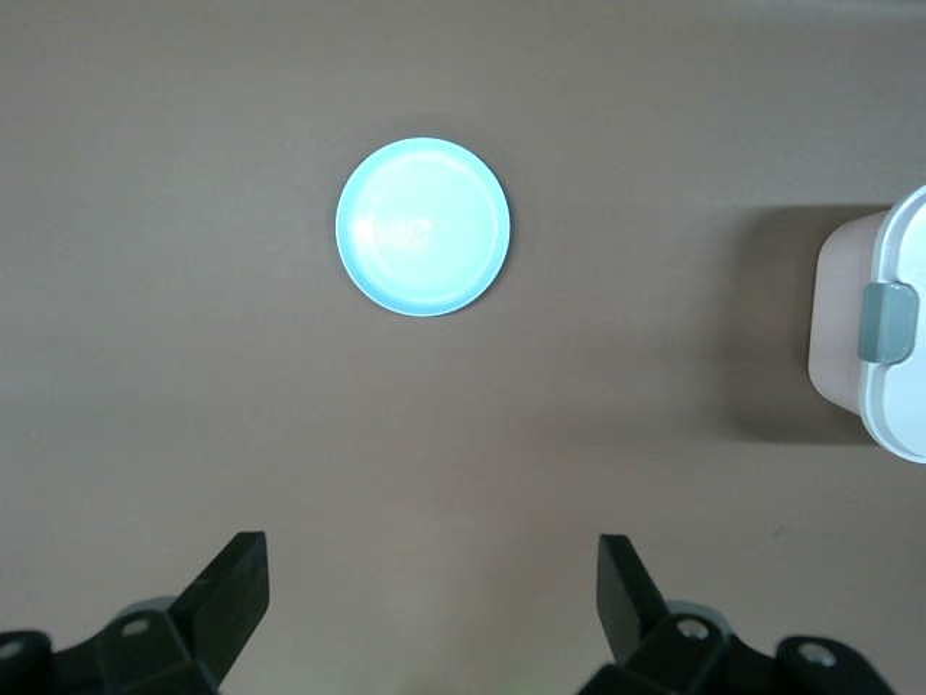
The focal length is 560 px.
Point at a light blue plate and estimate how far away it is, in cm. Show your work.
Pixel: (423, 225)
Edges: (360, 164), (484, 288)
Span in the image = sqrt((484 - 360)^2 + (288 - 164)^2) = 175 px
Actual span: about 18.4 cm
Distance from the camera = focal length * actual span / span in the image = 560 * 18.4 / 175 = 58.9 cm
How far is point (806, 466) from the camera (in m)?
0.625
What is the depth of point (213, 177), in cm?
61.0
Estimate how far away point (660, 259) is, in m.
0.602
